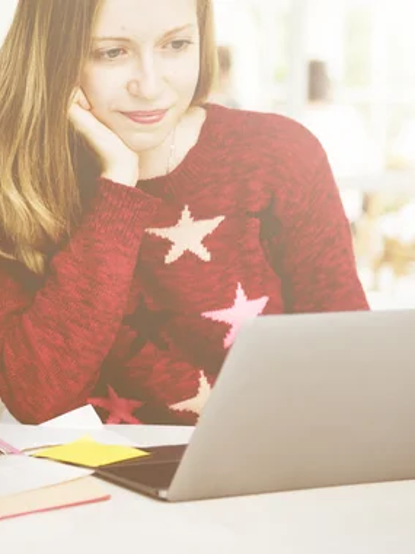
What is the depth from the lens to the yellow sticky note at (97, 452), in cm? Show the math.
Opposite edges: (31, 454), (147, 453)
Physical size across the view: about 9.4 cm
Size in pixels = sqrt((147 - 31)^2 + (454 - 453)^2) = 116 px
Focal length: about 2000 px
Distance from the camera = focal length * physical size / size in pixels = 2000 * 9.4 / 116 = 162.1 cm
